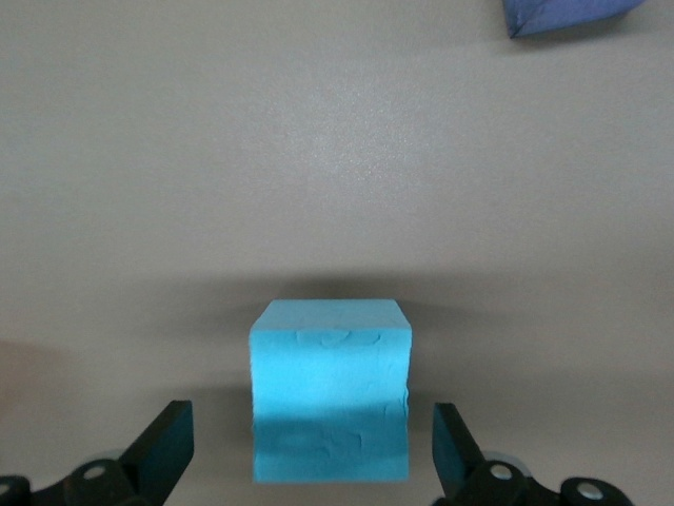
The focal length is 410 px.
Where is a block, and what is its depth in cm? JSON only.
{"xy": [329, 358], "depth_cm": 14.3}
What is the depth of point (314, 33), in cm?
19.4
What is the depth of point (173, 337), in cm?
20.7
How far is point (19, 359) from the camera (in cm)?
20.7
